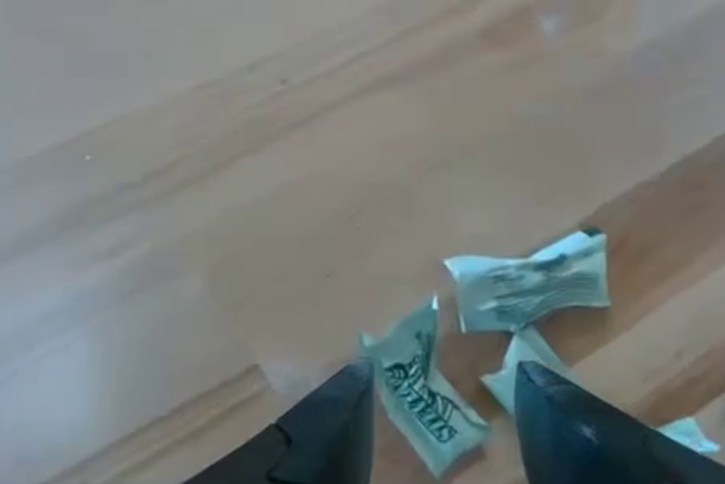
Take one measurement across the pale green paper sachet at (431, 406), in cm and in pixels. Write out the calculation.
Real span ≈ 4.8 cm
Endpoints: (398, 322), (453, 459)
Span in the image = sqrt((453 - 398)^2 + (459 - 322)^2) = 148 px
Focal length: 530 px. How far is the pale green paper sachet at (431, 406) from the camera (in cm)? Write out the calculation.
Distance = focal length * real span / span in the image = 530 * 4.8 / 148 = 17.2 cm
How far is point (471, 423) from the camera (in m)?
0.171
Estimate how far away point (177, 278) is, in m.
0.148
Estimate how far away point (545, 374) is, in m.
0.102
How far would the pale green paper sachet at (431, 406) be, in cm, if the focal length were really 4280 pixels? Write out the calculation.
Distance = focal length * real span / span in the image = 4280 * 4.8 / 148 = 138.8 cm
